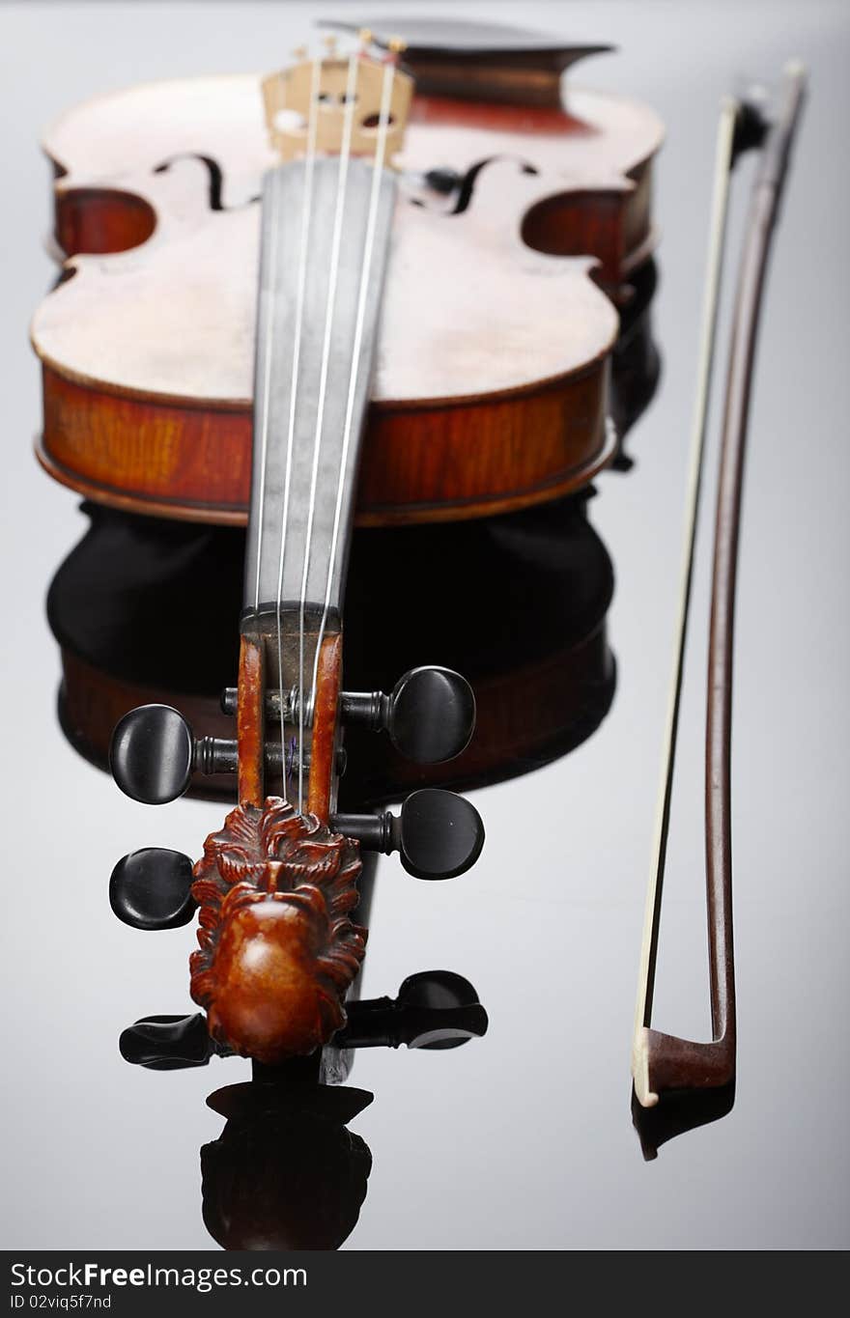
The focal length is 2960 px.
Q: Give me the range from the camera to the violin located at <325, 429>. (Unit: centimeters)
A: Roughly 70.9 centimeters.
